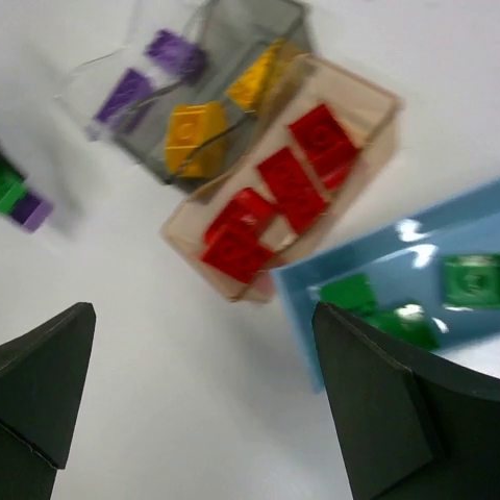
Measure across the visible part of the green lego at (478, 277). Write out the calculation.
Physical span ≈ 3.2 cm
Edges: (478, 254), (478, 307)
Span in pixels = 307 − 254 = 53 px
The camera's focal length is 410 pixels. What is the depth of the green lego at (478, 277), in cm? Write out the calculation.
Depth = focal length × physical span ÷ span in pixels = 410 × 3.2 ÷ 53 = 24.8 cm
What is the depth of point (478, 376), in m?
0.082
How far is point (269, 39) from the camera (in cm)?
36.1
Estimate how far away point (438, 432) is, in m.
0.071
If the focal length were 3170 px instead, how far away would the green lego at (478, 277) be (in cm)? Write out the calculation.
Depth = focal length × physical span ÷ span in pixels = 3170 × 3.2 ÷ 53 = 191.4 cm
